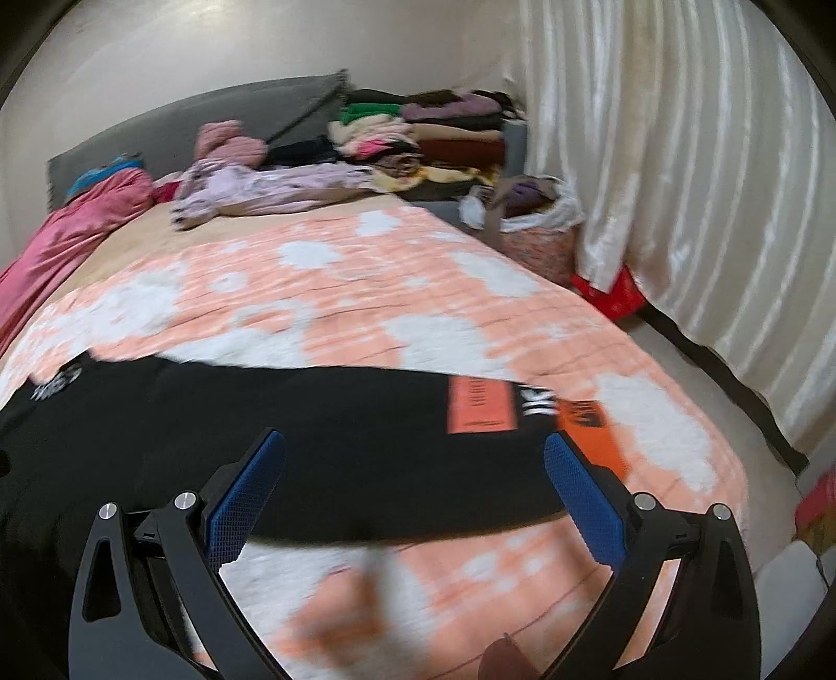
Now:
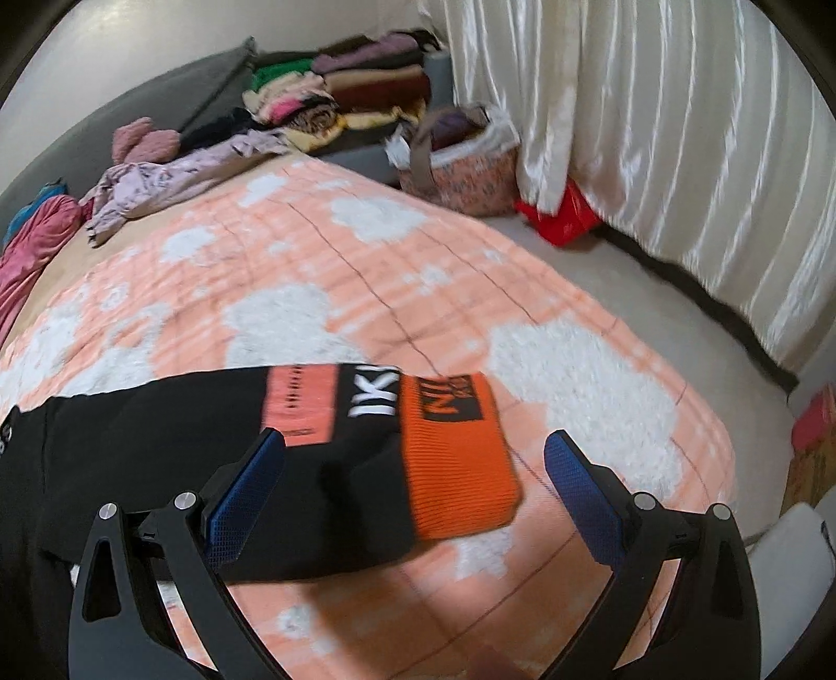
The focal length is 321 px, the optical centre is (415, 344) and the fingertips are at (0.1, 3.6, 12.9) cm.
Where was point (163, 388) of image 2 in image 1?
[334, 375]
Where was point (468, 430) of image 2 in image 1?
[596, 432]
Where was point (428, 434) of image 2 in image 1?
[574, 432]
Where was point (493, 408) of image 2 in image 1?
[606, 423]
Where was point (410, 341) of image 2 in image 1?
[547, 374]
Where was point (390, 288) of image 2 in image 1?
[528, 335]
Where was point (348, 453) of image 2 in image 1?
[520, 439]
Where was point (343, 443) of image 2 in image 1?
[524, 431]
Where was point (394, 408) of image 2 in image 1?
[555, 411]
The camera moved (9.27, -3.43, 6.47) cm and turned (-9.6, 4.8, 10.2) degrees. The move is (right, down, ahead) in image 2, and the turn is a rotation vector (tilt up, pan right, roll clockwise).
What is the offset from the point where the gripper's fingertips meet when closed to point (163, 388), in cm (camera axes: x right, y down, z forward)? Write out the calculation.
Same point in image 1: (334, 375)
Lens distortion: too large to triangulate
Depth by eye ≈ 15.8 cm
Right of the camera ≈ -16.3 cm
Down from the camera ≈ 2.8 cm
From the fingertips = (right, down, depth) − fingertips = (-16.3, 2.8, 15.8) − (0.1, 3.6, 12.9) = (-16.4, -0.8, 2.9) cm
If I closed now, would that point be between the fingertips? no
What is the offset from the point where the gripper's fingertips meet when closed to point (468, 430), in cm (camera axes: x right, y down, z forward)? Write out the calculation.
Same point in image 1: (596, 432)
Lens distortion: too large to triangulate
Depth by eye ≈ 14.6 cm
Right of the camera = (x − centre x) × depth / focal length = (468 − 415) × 14.6 / 321 = 2.4 cm
Down from the camera = (y − centre y) × depth / focal length = (430 − 344) × 14.6 / 321 = 3.9 cm
From the fingertips = (right, down, depth) − fingertips = (2.4, 3.9, 14.6) − (0.1, 3.6, 12.9) = (2.3, 0.3, 1.7) cm
If I closed now, would that point be between the fingertips? no
